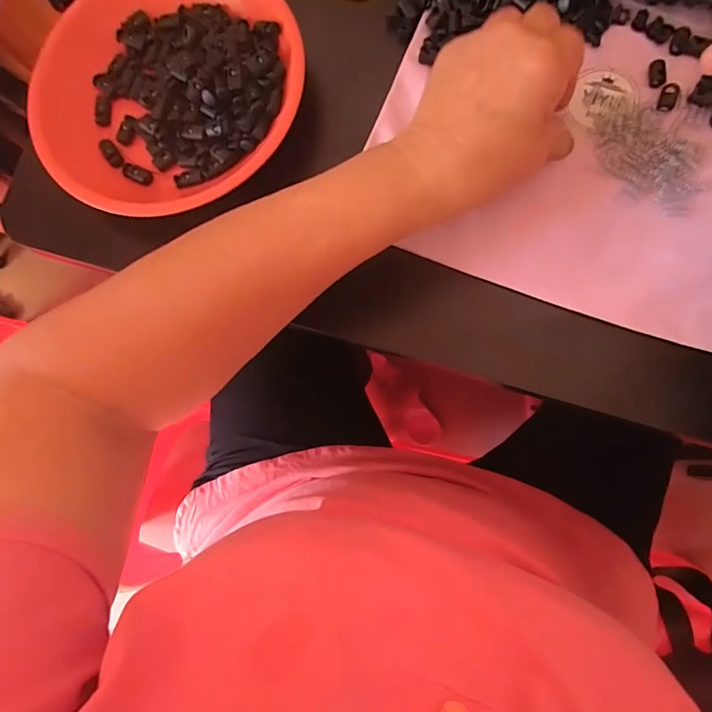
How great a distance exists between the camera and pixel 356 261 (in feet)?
0.85

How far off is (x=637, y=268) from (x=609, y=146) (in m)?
0.09

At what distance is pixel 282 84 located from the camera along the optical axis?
330mm

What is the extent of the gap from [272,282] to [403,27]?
9.22 inches

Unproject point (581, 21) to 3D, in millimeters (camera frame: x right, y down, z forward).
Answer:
(154, -224, 315)

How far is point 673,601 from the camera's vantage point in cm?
47.7

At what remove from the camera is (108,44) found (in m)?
0.38

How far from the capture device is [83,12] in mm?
369

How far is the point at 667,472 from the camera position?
44.3cm

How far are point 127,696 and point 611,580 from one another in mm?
358

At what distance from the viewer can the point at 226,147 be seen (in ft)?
1.09

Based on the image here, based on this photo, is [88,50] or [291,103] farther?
[88,50]

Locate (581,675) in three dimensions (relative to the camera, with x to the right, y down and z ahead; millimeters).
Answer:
(97, 137, 175)

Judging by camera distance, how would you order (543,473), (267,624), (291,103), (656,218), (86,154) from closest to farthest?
1. (267,624)
2. (656,218)
3. (291,103)
4. (86,154)
5. (543,473)

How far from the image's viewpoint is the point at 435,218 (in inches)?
9.86

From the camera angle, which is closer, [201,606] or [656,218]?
[201,606]

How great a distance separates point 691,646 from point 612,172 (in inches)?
19.71

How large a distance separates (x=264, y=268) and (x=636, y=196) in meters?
0.24

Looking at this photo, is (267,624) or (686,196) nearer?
(267,624)

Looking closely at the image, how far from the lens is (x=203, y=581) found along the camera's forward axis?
188 mm

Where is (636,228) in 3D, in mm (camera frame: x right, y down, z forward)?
(178, -79, 280)

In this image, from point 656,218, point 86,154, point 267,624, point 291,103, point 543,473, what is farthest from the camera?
point 543,473

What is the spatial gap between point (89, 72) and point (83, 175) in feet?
0.29
